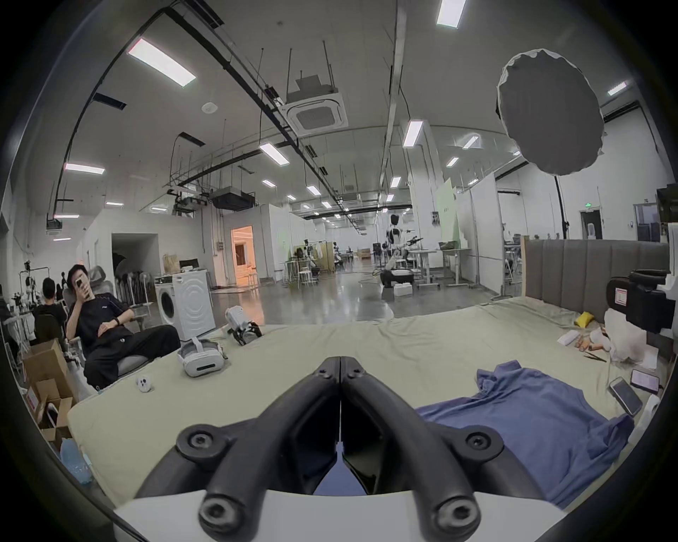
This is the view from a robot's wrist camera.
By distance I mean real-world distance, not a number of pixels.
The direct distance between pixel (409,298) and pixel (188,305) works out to 3.26m.
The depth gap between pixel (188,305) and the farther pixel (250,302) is 2.36m.
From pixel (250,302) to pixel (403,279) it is 3.43m.
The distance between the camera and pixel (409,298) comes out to 3.19m.
